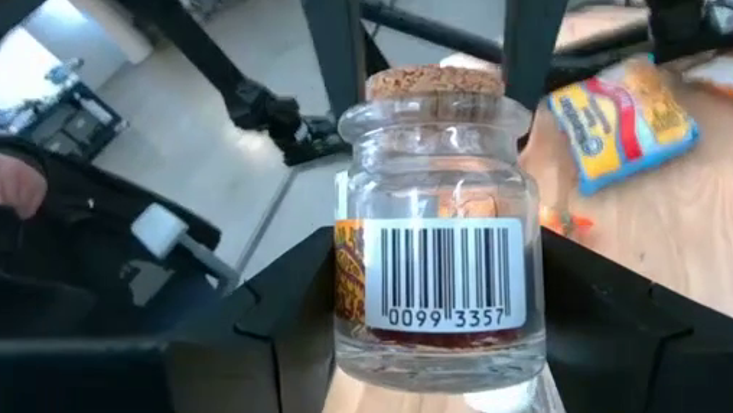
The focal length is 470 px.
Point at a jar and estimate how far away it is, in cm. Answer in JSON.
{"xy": [442, 176], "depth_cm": 8.2}
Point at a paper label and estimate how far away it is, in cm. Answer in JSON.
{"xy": [443, 273], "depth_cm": 7.8}
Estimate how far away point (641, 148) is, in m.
0.430
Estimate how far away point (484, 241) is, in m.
0.079
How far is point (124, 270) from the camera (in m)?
1.458
